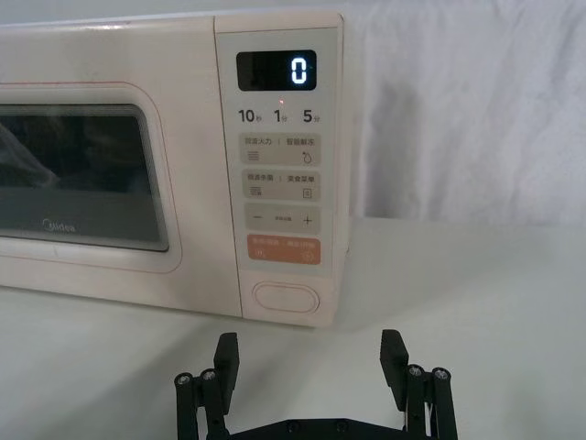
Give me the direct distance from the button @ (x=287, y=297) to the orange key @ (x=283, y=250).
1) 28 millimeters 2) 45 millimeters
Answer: 2) 45 millimeters
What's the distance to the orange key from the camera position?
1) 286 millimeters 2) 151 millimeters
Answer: 1) 286 millimeters
